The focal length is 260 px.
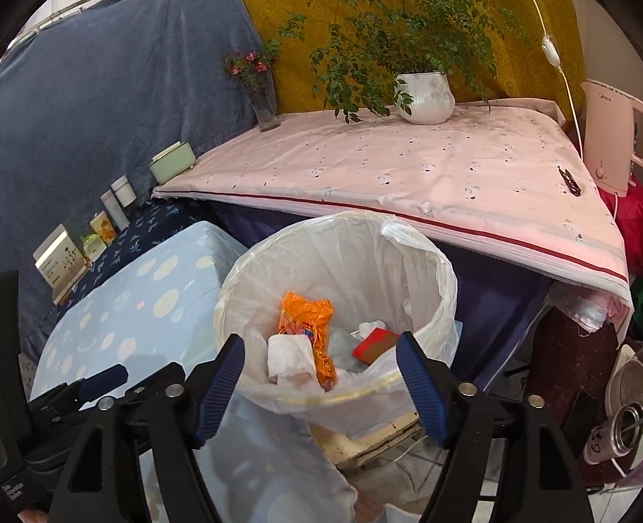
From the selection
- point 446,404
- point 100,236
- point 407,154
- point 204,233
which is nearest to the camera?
point 446,404

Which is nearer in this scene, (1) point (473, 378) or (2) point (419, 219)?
(2) point (419, 219)

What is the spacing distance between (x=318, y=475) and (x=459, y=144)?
0.549 m

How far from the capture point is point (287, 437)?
0.701 ft

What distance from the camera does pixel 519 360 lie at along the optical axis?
0.720m

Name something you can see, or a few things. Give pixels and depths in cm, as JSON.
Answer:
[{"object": "red box", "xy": [375, 345], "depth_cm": 32.8}, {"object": "orange wrapper", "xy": [303, 314], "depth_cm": 36.1}]

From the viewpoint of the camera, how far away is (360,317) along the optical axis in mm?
434

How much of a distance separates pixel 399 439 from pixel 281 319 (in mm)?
463

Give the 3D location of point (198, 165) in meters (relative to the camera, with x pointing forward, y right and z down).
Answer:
(0.908, -0.491, -0.389)

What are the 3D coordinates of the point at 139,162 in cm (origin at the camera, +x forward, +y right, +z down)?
(86.8, -79.4, -44.2)

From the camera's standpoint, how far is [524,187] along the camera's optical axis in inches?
10.11

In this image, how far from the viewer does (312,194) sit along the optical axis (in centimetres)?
36.9

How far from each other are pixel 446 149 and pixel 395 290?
0.274 meters

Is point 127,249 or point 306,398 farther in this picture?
point 127,249

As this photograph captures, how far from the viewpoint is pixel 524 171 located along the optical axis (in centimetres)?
28.8

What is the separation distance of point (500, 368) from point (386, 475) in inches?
17.67

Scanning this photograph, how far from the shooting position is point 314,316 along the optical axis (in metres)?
0.363

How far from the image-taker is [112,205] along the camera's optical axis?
814 mm
